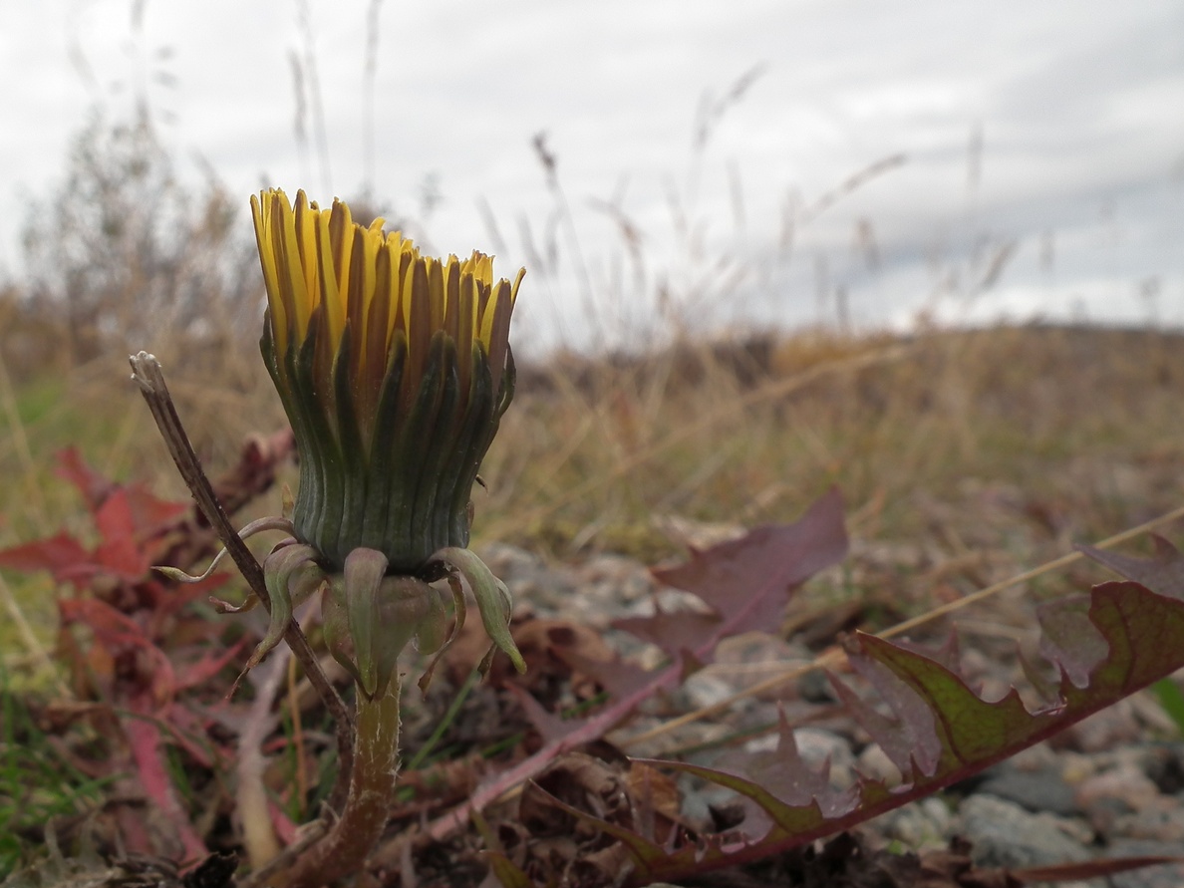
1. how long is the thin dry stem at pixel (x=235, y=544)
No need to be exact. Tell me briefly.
Roughly 34 millimetres at its longest.
